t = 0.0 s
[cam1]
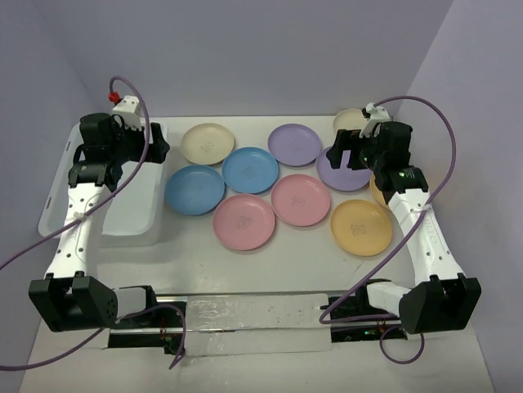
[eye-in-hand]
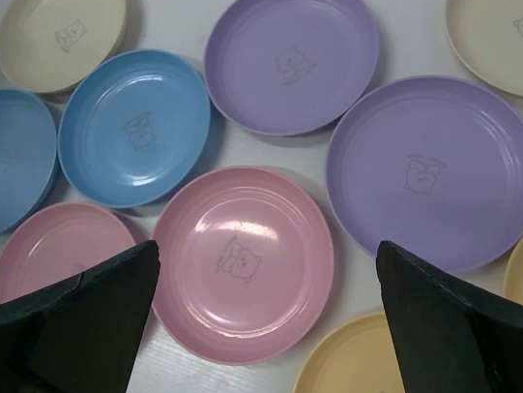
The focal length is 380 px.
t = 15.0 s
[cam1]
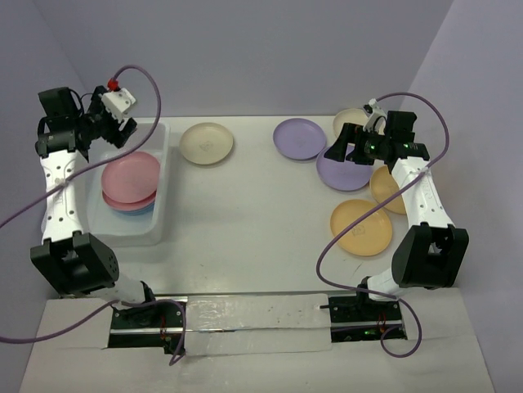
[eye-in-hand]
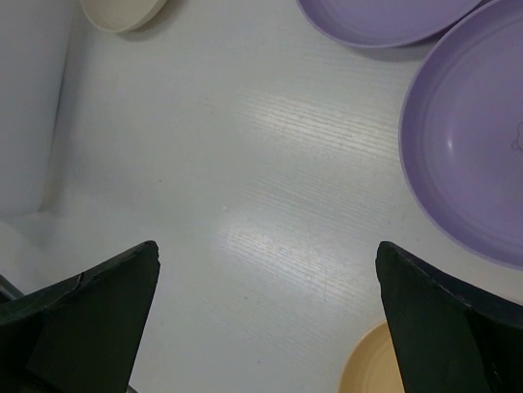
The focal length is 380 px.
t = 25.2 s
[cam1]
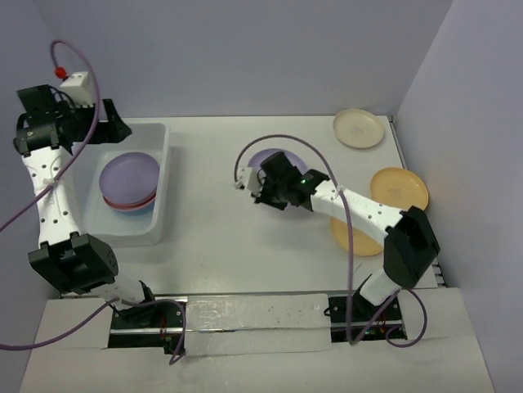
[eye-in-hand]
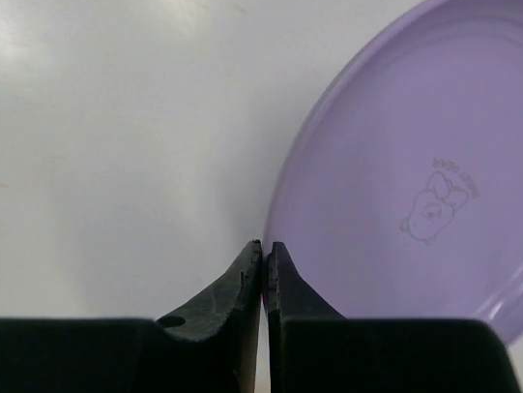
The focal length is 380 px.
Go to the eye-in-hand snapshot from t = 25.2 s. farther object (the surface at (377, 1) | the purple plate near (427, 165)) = the surface at (377, 1)
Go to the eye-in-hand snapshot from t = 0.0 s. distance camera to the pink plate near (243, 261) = 40.4 centimeters
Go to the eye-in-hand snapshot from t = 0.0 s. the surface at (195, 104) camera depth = 45.8 centimeters
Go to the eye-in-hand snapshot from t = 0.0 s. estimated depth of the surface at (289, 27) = 45.2 centimeters
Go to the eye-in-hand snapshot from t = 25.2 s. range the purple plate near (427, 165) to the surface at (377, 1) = 14.2 centimeters
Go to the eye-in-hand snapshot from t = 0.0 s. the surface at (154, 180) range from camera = 45.3 centimeters
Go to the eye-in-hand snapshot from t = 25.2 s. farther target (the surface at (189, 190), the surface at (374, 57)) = the surface at (189, 190)
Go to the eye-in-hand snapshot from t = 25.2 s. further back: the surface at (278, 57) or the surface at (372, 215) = the surface at (278, 57)
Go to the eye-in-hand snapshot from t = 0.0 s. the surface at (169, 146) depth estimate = 45.7 centimeters
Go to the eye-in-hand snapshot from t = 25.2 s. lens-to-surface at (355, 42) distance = 24.9 centimeters
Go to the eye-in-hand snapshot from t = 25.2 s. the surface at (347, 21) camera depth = 24.4 centimeters
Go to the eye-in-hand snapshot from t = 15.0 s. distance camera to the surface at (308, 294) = 36.6 centimeters
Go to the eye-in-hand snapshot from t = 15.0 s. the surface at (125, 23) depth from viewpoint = 51.0 centimeters
